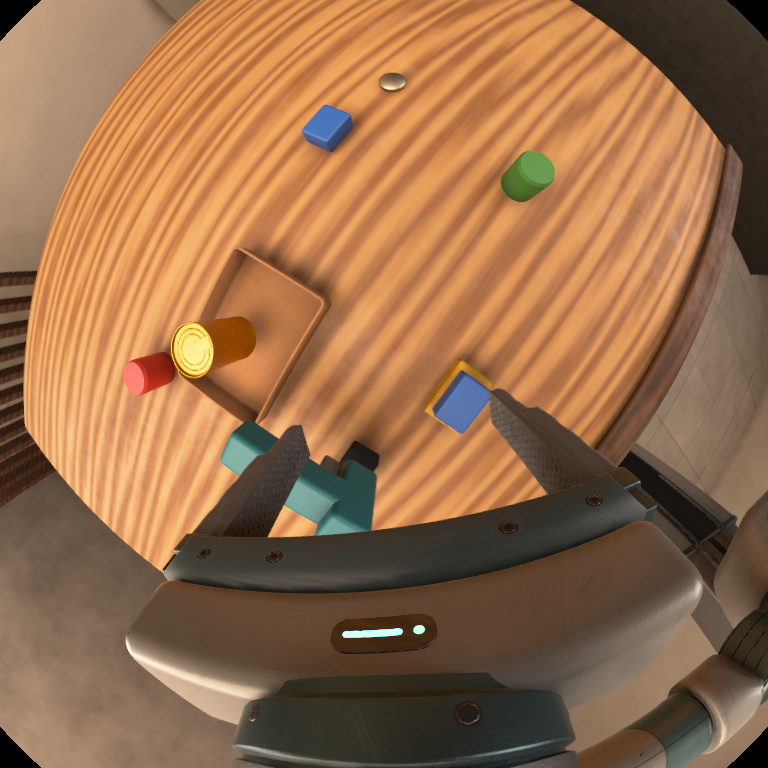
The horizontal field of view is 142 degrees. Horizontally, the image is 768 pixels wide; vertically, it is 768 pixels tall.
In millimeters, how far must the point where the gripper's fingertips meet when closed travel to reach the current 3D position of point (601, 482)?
148

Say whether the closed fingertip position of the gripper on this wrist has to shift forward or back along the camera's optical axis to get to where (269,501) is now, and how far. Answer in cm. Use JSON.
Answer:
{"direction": "back", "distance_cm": 6.9}

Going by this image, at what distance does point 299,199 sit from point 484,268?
0.948ft

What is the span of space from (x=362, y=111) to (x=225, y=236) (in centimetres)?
29.2

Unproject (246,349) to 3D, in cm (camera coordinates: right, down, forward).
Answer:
(-17.8, -4.5, 37.3)

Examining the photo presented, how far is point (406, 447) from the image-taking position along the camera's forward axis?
18.87 inches

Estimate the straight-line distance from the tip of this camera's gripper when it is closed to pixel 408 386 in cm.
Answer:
25.1

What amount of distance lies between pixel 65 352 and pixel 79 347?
0.262ft

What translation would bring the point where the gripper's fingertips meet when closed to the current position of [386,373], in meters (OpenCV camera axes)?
(-0.005, -0.043, 0.245)

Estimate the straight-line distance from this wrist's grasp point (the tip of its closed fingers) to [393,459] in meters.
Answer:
0.29

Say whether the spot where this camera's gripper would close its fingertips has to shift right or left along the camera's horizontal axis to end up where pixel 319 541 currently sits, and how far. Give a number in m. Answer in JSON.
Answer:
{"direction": "left", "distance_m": 0.025}

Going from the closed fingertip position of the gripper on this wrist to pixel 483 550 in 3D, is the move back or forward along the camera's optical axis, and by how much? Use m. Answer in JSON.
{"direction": "back", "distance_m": 0.148}

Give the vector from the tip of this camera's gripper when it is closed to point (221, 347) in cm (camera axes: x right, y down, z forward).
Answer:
(-18.6, -6.7, 9.9)

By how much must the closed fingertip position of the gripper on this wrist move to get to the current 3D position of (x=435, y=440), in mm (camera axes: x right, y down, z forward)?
(72, 61, 268)

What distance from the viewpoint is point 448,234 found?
39.7 centimetres

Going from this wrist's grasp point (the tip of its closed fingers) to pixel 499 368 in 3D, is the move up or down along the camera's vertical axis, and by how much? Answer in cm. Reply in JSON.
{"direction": "up", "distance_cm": 5.1}

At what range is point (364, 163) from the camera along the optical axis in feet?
1.23

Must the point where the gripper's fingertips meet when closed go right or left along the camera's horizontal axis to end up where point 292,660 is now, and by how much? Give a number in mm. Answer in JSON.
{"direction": "left", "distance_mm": 25}

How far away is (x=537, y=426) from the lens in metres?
0.13

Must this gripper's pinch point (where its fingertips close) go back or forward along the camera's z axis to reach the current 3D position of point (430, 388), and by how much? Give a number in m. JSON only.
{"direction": "forward", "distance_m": 0.248}
